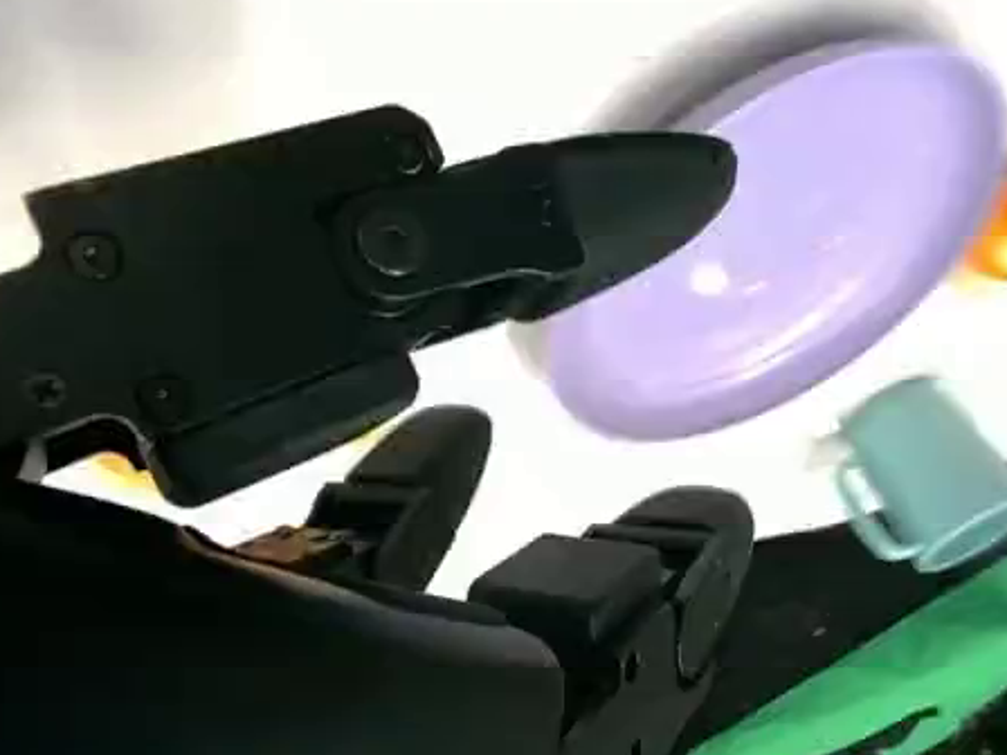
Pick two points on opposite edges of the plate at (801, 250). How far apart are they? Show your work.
Physical span ≈ 18.5 cm
Opposite edges: (639, 439), (934, 46)
Apparent span = √((934 − 639)² + (439 − 46)²) = 491 px
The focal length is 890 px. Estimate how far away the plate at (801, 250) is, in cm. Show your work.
Distance from the camera = focal length × physical span / apparent span = 890 × 18.5 / 491 = 33.5 cm
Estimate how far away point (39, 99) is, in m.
0.201
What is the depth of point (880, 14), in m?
0.286
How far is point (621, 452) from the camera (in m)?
0.454
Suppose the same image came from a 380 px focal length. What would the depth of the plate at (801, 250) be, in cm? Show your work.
Distance from the camera = focal length × physical span / apparent span = 380 × 18.5 / 491 = 14.3 cm
